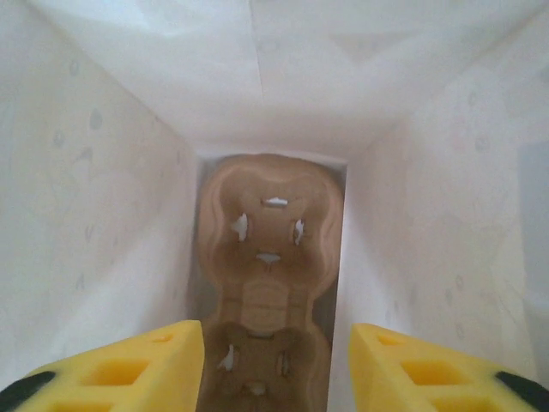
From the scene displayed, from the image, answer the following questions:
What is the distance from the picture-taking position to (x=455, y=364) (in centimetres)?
6.8

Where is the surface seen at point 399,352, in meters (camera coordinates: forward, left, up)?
(0.072, -0.027, -0.031)

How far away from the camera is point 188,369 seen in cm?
8.0

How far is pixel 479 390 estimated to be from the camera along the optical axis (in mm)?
59

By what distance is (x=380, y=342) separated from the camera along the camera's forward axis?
3.08 inches

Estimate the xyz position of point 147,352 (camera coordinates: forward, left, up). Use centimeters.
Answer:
(7.3, 2.7, -3.1)

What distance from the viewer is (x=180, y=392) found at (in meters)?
0.074

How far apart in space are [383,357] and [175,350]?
44 mm

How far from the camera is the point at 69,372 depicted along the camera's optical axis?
65mm

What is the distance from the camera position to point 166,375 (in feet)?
0.216

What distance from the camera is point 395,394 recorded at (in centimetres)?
6.0

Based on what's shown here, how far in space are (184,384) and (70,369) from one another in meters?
0.024

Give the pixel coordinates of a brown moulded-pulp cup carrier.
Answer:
[270,233]

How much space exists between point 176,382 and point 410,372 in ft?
0.162
